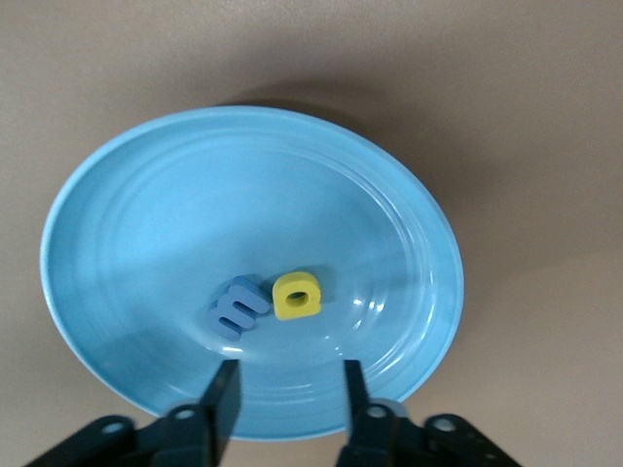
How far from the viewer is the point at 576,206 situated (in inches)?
7.18

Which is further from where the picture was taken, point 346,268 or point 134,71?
point 346,268

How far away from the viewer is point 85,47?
148mm

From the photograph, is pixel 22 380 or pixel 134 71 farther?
pixel 22 380

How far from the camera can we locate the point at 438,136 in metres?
0.166

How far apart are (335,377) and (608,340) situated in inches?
6.50

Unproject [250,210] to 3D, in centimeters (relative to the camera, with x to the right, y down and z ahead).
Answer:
(-3.0, -1.3, 17.8)

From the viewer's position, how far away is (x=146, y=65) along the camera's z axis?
0.151 m

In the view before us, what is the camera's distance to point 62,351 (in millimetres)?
227

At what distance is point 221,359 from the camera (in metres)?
0.220

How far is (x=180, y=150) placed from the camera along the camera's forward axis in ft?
0.519

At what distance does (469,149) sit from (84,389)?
0.269m

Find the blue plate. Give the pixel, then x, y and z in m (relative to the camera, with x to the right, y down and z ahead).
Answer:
[118, 204], at (-0.088, -0.015, 0.168)

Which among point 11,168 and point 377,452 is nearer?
point 377,452

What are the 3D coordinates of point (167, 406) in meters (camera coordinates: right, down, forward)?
(-0.086, 0.099, 0.219)

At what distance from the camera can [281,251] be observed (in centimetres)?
18.8

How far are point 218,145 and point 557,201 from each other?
0.528ft

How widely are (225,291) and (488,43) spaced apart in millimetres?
165
